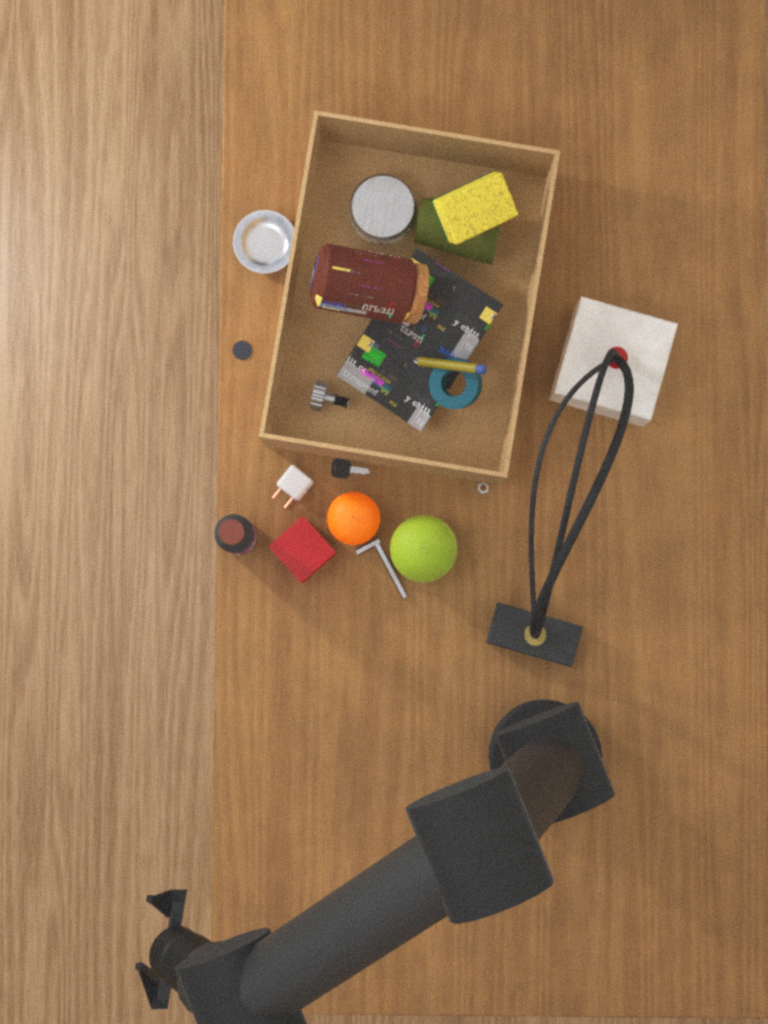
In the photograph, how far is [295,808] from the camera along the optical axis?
230.8cm

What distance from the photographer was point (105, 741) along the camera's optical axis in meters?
2.91

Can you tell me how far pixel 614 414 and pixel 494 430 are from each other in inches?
5.96

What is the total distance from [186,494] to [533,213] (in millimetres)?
848

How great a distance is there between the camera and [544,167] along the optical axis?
230.6cm

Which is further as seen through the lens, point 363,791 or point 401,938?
point 363,791

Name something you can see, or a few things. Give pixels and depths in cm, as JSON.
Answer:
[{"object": "can", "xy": [382, 209], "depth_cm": 231.4}, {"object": "bolt", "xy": [326, 397], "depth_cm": 230.8}]

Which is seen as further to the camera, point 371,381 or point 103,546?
point 103,546

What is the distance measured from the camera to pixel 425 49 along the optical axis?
2364mm

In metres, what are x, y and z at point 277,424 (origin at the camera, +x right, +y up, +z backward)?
(-0.134, 0.110, -2.333)

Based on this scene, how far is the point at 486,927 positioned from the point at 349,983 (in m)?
0.18

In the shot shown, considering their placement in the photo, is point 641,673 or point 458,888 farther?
point 641,673

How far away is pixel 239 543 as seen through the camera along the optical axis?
222.3 centimetres

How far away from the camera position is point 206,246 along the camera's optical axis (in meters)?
2.96

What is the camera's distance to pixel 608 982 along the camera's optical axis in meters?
2.30

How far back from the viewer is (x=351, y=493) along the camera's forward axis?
7.509 feet

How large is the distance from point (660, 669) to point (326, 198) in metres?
0.73

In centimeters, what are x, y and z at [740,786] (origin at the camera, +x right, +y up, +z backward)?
(44.4, -34.2, -231.2)
